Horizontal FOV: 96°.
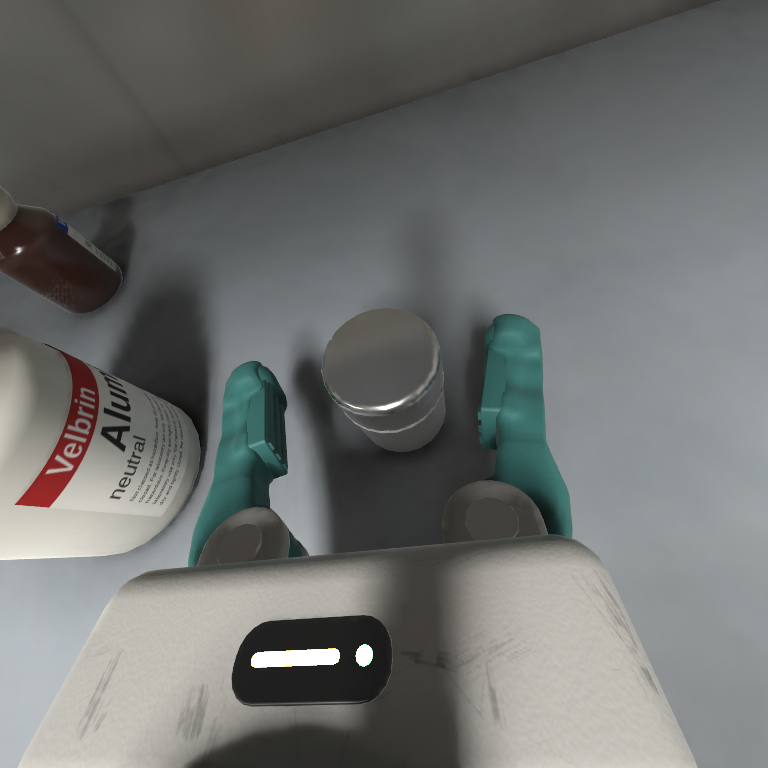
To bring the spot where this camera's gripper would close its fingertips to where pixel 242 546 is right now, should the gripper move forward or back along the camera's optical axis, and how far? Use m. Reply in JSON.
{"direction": "back", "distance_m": 0.054}

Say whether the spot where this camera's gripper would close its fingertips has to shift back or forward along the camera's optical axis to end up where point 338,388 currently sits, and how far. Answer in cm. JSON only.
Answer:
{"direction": "back", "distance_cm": 1.8}

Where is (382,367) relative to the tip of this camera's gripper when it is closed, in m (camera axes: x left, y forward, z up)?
(-0.002, -0.018, -0.002)

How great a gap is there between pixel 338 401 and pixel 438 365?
0.032 m

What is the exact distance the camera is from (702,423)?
0.418 feet

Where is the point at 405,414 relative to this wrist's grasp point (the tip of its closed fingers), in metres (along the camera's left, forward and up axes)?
(-0.009, -0.019, -0.017)

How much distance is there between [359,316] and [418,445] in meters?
0.058

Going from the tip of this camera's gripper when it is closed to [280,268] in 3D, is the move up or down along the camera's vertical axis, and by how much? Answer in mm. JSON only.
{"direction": "up", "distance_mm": 63}

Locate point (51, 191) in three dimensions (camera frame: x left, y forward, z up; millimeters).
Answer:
(281, 289, 163)

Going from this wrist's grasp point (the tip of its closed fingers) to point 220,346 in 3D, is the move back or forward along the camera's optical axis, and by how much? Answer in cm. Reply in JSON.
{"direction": "forward", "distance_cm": 6.9}

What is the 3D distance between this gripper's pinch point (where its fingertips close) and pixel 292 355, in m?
0.073

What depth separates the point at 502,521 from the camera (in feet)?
0.201

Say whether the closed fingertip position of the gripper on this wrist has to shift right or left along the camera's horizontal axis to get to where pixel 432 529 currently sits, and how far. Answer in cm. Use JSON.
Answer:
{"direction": "right", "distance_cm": 2.1}

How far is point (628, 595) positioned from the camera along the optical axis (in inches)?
4.38

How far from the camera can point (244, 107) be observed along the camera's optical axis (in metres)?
0.259

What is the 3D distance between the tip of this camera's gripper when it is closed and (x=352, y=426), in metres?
0.044

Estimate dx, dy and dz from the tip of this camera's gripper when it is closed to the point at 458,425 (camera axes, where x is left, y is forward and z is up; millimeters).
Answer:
(-34, 23, -25)

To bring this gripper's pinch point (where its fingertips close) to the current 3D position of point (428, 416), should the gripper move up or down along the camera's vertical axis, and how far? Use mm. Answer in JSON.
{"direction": "down", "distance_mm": 19}

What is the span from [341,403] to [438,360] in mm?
32

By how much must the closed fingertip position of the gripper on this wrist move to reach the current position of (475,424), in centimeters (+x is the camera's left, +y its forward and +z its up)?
(-4.1, 2.2, -2.5)
